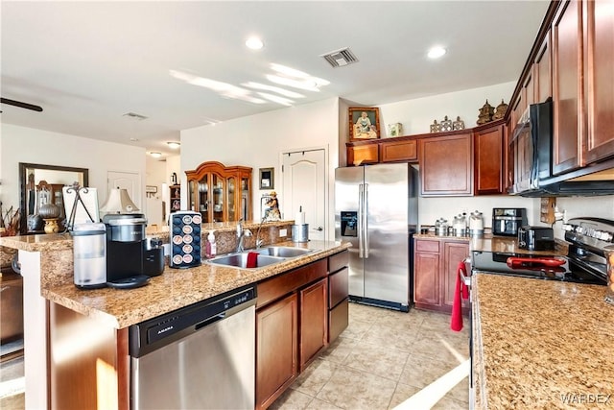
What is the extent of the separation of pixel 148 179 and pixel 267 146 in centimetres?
491

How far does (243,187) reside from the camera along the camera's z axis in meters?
4.84

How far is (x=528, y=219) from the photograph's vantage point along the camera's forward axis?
355 cm

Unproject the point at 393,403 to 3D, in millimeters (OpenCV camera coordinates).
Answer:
(576, 1318, 1953)

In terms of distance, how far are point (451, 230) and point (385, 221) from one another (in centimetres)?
97

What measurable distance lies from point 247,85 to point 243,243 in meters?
2.12

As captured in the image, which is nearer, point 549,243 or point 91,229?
point 91,229

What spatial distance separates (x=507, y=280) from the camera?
1513 millimetres

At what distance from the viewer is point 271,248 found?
104 inches

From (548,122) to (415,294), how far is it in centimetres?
273

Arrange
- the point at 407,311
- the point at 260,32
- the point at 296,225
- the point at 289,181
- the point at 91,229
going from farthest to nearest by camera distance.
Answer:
the point at 289,181 > the point at 407,311 > the point at 296,225 > the point at 260,32 > the point at 91,229

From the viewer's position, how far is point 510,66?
315 cm

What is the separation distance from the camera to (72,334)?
4.27 ft

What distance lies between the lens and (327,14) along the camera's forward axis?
7.42 ft

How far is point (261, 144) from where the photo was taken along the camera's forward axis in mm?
4809

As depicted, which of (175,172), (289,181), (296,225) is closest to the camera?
(296,225)

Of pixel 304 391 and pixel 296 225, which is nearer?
pixel 304 391

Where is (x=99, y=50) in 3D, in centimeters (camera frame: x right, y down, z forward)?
(-194, -144, 275)

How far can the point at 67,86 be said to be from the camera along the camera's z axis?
3.59 m

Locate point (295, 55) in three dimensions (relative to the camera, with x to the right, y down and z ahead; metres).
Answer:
(-0.11, -1.46, 2.87)

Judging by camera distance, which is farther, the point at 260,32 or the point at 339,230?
the point at 339,230

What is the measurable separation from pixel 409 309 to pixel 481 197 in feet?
5.64

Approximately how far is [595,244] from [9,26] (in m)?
4.35
